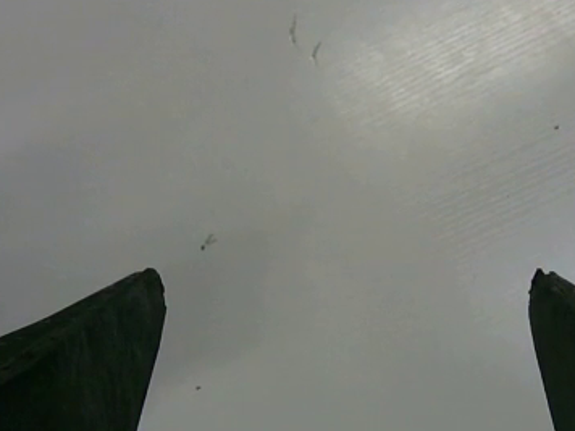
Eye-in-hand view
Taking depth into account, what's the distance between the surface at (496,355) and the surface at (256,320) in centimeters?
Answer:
15.4 cm
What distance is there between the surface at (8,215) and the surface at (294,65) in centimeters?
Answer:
17.6 cm
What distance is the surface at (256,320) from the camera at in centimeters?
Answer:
38.0 cm
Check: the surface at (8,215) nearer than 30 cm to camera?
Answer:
no
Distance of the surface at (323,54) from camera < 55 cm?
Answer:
yes
